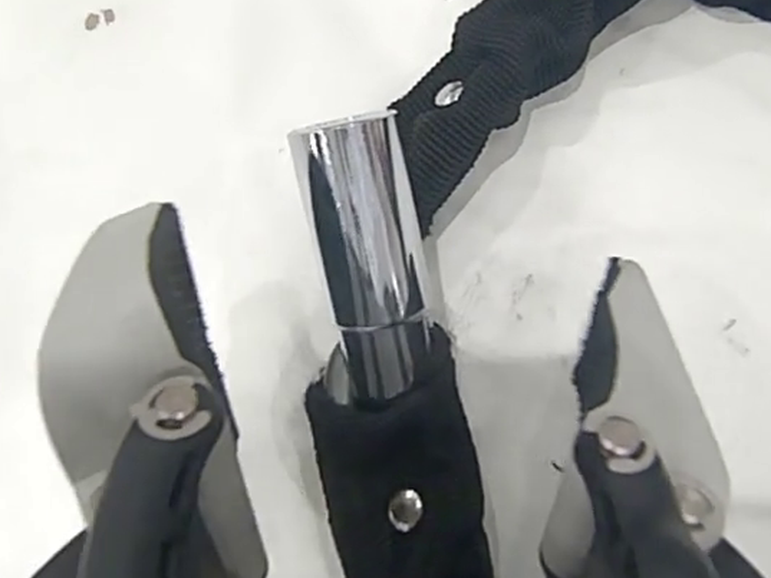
- The chrome cylinder — how long is it (cm)? Number only.
= 4.7
- How wide is the chrome cylinder where the fingers would close on it (cm)? Number only.
= 1.7
- the depth at the chrome cylinder (cm)? Number only.
= 11.4
